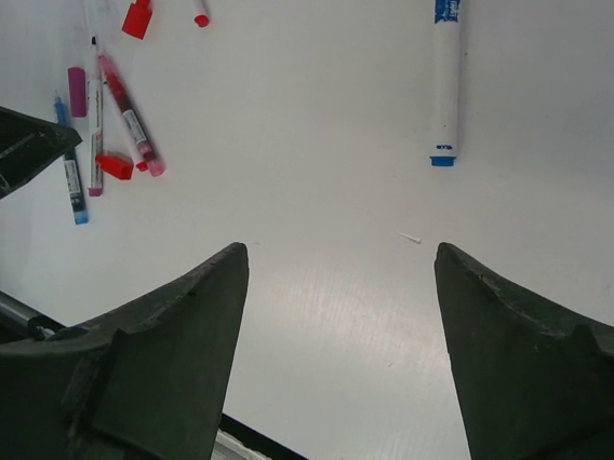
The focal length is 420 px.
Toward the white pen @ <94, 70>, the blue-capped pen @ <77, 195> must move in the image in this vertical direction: up.
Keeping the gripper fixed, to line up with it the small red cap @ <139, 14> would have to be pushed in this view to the right.
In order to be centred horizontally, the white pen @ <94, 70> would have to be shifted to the right.
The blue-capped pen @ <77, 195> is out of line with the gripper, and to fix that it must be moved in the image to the right.
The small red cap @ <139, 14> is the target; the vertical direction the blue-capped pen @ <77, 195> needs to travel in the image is up.
